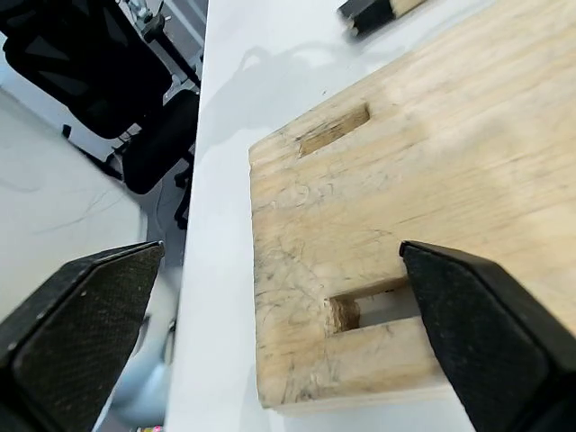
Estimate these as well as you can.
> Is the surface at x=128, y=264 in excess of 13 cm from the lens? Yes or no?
No.
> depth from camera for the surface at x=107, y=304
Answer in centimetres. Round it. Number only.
7
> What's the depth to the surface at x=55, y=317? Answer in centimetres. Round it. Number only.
7
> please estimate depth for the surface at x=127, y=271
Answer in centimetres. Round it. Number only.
7
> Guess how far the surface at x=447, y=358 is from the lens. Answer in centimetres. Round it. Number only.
7
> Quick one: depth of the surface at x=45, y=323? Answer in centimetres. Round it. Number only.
6
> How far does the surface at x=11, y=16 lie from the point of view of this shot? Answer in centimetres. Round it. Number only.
88
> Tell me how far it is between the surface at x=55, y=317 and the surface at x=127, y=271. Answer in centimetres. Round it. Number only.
2
